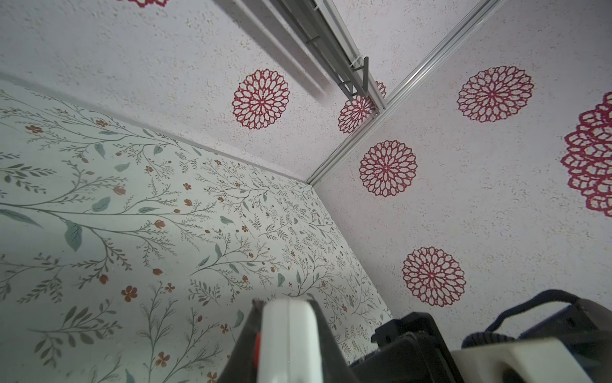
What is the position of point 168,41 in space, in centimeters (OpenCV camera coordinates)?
(-22.8, -26.5, 41.0)

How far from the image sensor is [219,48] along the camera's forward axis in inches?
18.09

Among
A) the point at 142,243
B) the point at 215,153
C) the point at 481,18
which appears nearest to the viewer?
the point at 142,243

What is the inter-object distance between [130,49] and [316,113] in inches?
20.05

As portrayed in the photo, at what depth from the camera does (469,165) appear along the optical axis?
2.233 feet

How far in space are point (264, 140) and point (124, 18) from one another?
1.368ft

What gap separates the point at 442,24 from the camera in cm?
69.2

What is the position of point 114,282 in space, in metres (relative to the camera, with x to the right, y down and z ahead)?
(-0.202, 0.102, 0.251)

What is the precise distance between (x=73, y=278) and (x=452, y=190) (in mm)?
905

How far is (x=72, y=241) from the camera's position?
24.7 cm

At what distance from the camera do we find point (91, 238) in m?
0.263

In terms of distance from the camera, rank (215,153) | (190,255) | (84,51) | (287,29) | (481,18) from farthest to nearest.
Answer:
1. (481,18)
2. (215,153)
3. (287,29)
4. (84,51)
5. (190,255)

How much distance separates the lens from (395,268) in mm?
761

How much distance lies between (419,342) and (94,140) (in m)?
0.486

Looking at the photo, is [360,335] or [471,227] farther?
[471,227]

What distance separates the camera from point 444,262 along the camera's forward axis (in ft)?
2.241

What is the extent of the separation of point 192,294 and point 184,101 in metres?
0.402

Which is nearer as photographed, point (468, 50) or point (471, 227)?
point (471, 227)

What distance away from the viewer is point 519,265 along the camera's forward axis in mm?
587

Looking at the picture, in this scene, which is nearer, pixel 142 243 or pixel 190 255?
pixel 142 243

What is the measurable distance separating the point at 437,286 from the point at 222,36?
0.886 meters

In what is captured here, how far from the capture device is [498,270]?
1.999 ft

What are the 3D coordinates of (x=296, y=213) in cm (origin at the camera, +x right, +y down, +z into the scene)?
(2.7, 7.0, 68.1)
